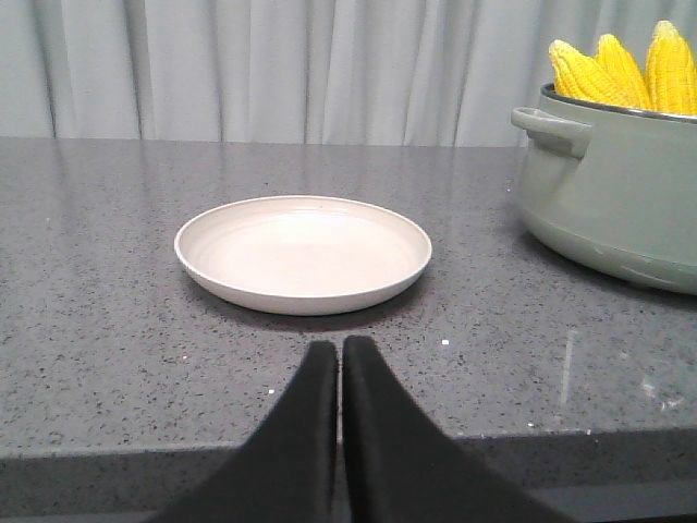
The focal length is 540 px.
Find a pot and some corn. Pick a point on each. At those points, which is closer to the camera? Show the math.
Pot: at (606, 195), depth ≈ 40.0 cm
Corn: at (671, 75), depth ≈ 50.7 cm
Comparison: 40.0 < 50.7
Answer: pot
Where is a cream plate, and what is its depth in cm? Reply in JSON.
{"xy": [281, 255], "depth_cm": 44.5}
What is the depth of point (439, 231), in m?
0.53
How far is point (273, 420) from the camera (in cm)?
8.3
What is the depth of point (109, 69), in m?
0.80
